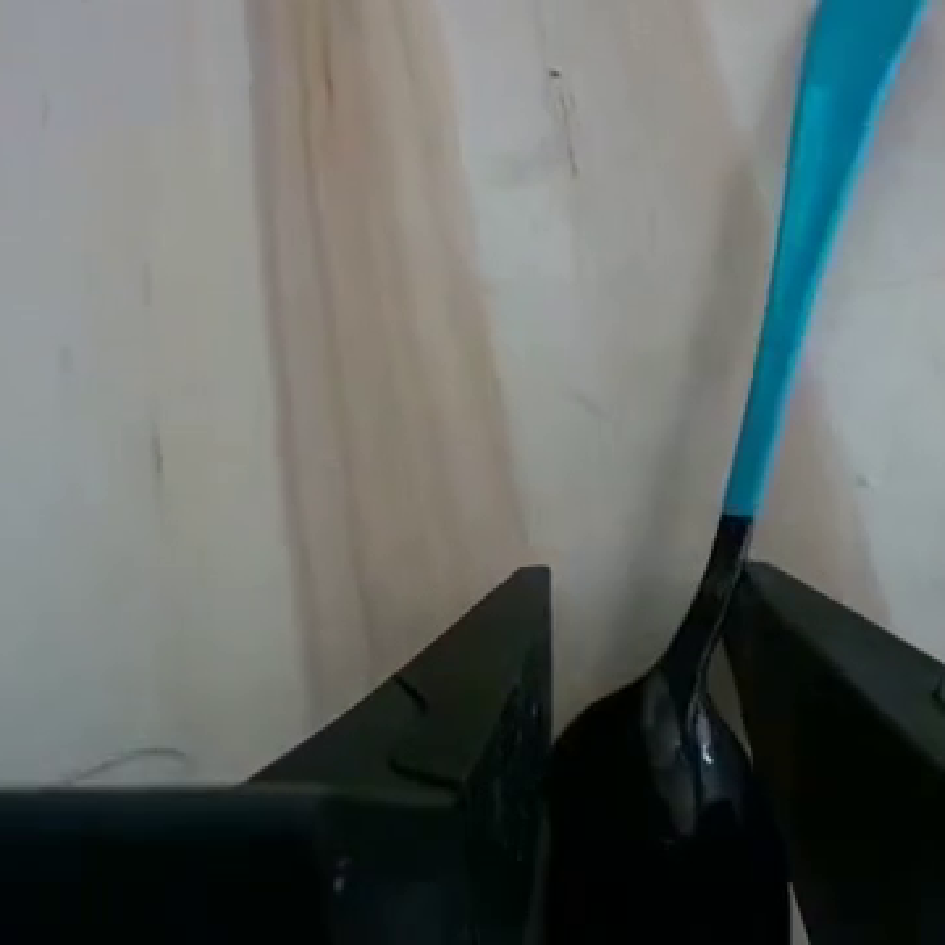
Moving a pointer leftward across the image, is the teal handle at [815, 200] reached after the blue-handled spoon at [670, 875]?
no
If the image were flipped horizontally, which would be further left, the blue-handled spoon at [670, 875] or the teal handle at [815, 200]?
the teal handle
